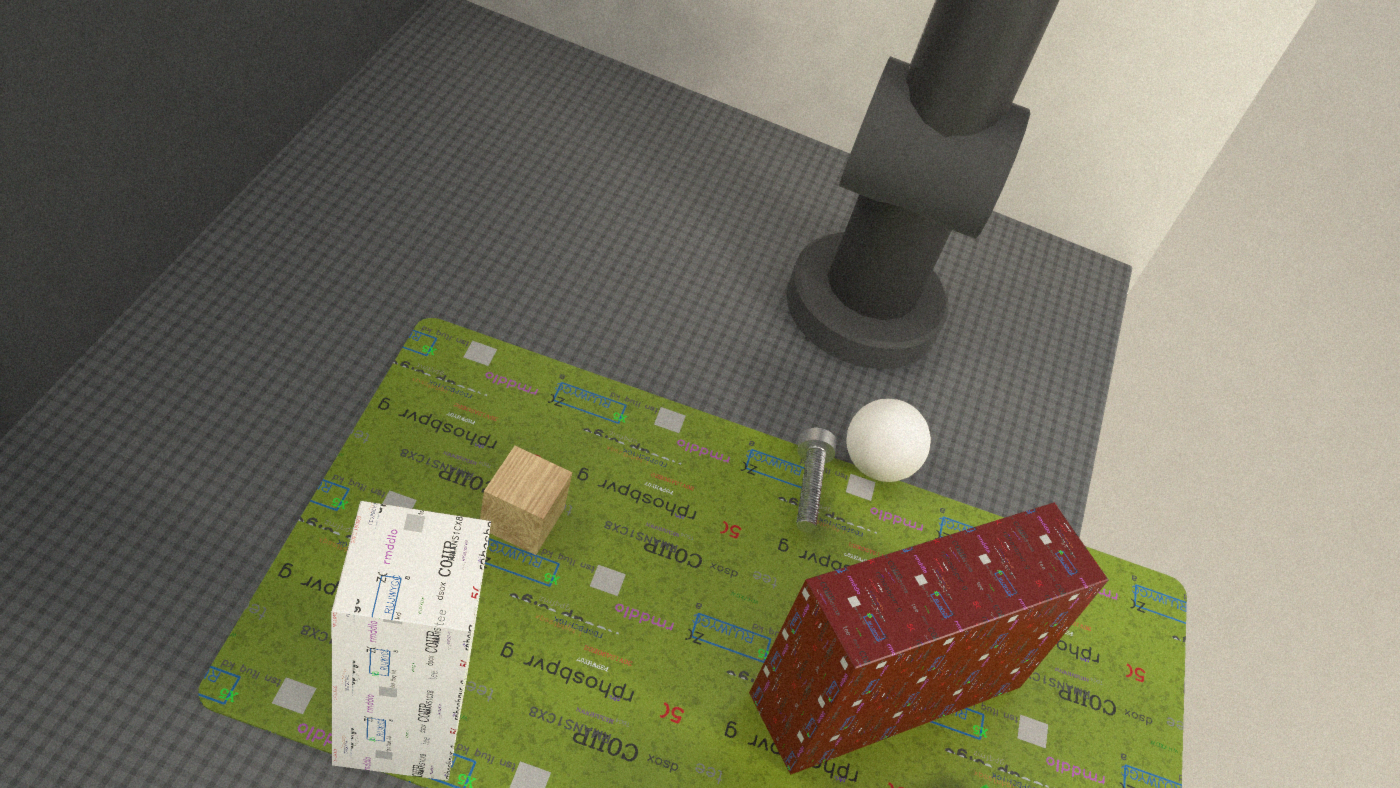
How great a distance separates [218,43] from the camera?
1.017 meters

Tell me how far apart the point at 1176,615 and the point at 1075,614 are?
0.204 m

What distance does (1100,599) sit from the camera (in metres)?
1.059

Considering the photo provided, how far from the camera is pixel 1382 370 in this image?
232.5 cm

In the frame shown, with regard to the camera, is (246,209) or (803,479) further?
(246,209)

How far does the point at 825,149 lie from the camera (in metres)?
1.354

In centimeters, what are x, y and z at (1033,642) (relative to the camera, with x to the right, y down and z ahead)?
(22.7, 16.9, 91.3)

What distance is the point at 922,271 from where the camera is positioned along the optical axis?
112.5 centimetres

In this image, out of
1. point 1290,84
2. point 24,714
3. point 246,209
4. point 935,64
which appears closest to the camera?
point 24,714

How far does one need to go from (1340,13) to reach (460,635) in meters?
3.070

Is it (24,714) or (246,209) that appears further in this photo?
(246,209)

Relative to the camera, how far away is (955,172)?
40.11 inches

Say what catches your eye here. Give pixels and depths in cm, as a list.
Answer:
- ball (888, 440): 104.1 cm
- box (921, 633): 81.9 cm

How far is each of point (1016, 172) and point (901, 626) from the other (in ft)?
2.078

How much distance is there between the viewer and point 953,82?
0.989 m

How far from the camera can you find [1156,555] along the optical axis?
6.402 feet

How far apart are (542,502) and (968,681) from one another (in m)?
0.321

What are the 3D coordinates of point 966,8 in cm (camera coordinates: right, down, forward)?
(19.0, -27.5, 95.6)
